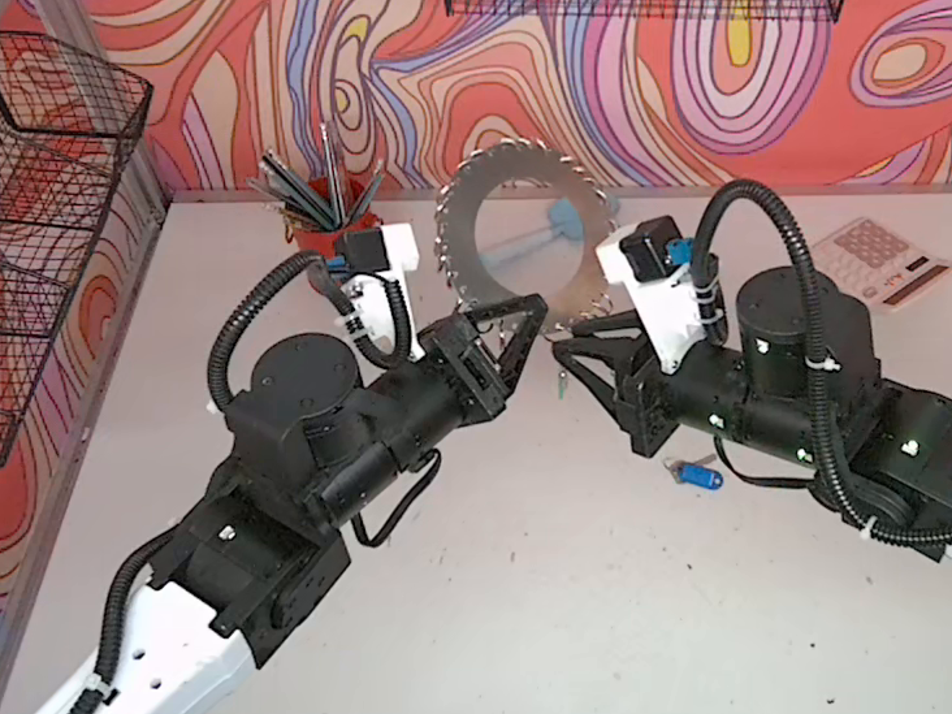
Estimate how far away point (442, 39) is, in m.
1.12
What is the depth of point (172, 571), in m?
0.51
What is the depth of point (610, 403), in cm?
64.8
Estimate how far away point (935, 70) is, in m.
1.16
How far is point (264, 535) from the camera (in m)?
0.53
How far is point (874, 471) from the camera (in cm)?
51.8
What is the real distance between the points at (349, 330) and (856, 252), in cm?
74.3
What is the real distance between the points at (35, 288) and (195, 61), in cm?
48.0
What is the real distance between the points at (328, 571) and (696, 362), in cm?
25.2
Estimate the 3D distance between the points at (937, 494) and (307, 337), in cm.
35.0
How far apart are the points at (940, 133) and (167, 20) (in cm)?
95.2
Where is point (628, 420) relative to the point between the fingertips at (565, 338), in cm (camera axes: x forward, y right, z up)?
-5.7, 4.3, -5.1
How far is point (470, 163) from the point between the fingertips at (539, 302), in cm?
10.9
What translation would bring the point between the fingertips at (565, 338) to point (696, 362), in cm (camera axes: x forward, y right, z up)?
-8.2, 8.4, -1.0
